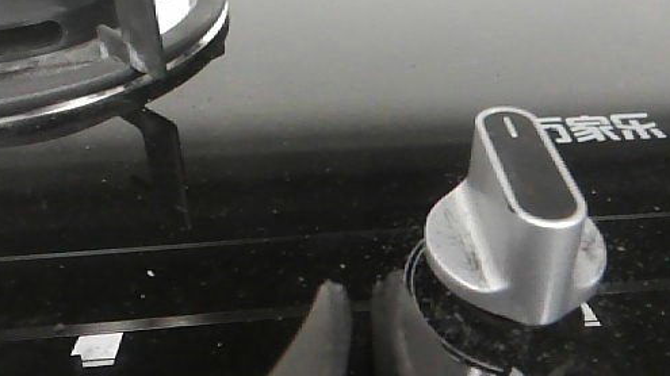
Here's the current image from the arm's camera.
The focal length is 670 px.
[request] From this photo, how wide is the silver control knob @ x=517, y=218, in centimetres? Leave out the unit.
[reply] 3.9
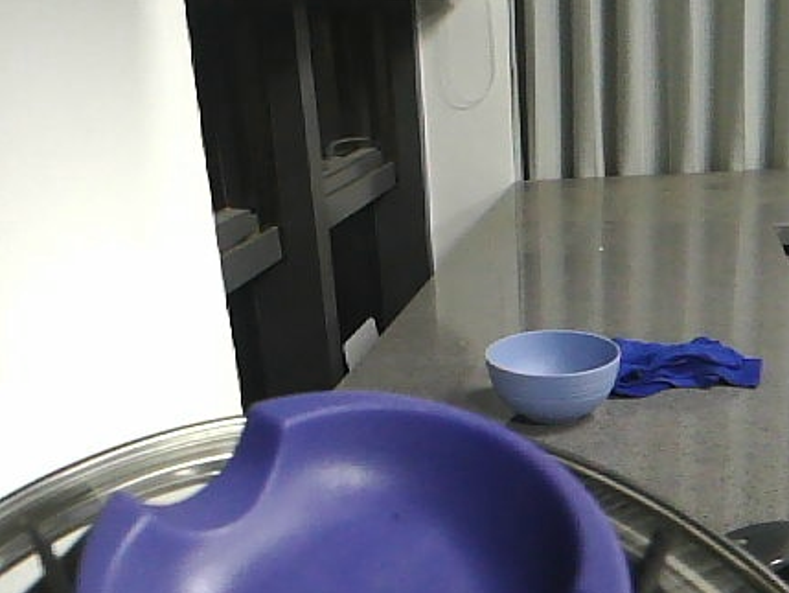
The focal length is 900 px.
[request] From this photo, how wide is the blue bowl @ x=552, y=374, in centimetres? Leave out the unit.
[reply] 13.4
